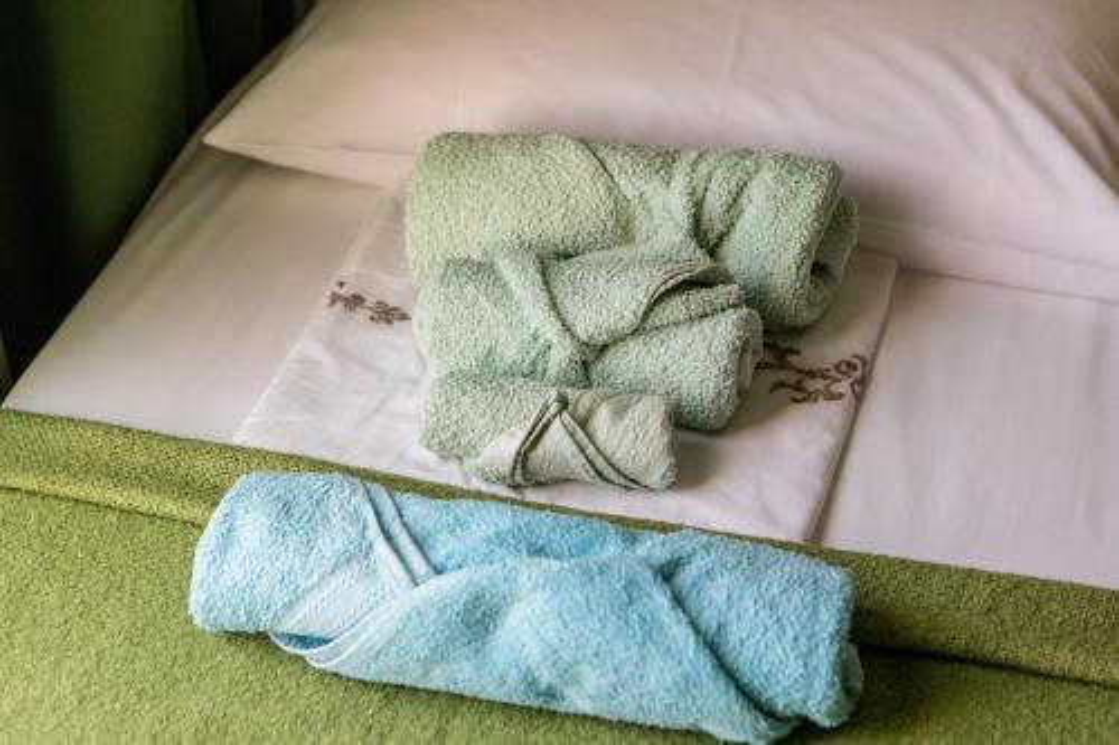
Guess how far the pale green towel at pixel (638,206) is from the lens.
1.79 meters
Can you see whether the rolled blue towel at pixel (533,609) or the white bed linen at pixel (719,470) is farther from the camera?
the white bed linen
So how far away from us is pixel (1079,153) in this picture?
1.84 meters
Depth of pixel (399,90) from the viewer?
1.93 meters
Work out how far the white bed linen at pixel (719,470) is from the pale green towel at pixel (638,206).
0.23 meters
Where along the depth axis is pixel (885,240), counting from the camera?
1.87 meters
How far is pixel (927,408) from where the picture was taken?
1.75 meters
